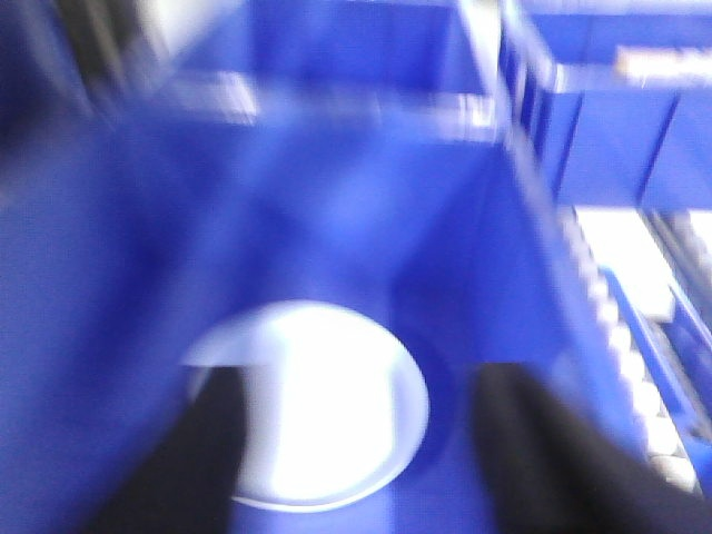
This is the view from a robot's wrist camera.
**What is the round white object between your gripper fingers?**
A white plate

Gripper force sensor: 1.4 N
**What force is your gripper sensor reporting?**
My gripper force sensor reads 1.4 N.

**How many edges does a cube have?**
A cube has 12 edges.

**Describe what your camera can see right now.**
I'm looking down into a blue bin with a round white plate in it. My dark gripper fingers are at the bottom of the view, and more blue bins are visible behind and to the right. The picture is rather blurry.

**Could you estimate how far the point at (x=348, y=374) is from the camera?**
17.6 inches

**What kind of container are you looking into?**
A blue bin

